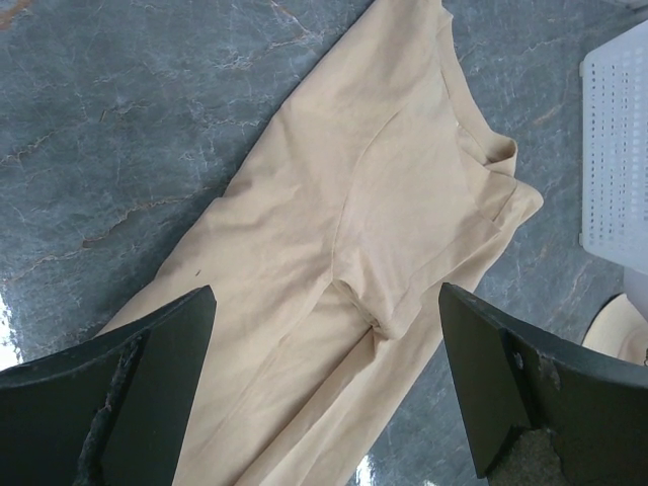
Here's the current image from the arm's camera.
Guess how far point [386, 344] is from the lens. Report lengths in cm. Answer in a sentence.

In this image, the depth of point [386, 344] is roughly 34.4 cm.

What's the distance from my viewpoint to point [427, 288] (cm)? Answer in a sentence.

From where the picture was taken, point [427, 288] is about 37.8 cm away.

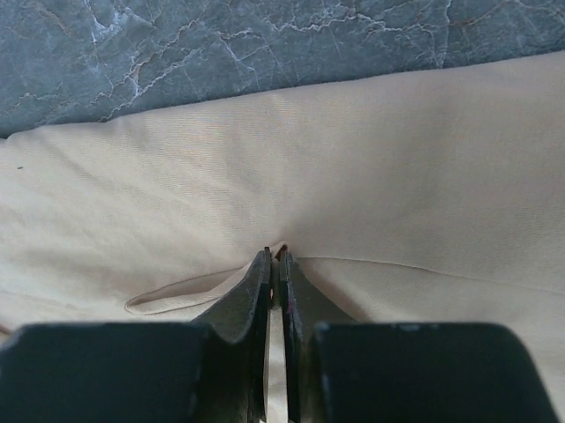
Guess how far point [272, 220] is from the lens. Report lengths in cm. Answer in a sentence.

In this image, the depth of point [272, 220] is roughly 15.3 cm.

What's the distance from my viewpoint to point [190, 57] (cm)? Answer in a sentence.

From where the picture was taken, point [190, 57] is about 15.1 cm away.

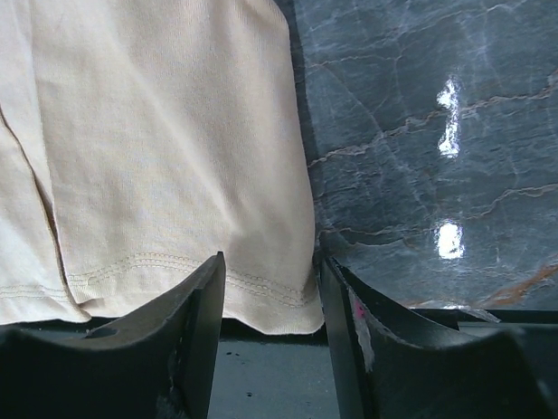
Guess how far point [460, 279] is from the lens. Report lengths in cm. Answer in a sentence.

In this image, the depth of point [460, 279] is roughly 13.8 cm.

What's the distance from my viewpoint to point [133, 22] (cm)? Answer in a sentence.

From where the picture was taken, point [133, 22] is about 13.5 cm away.

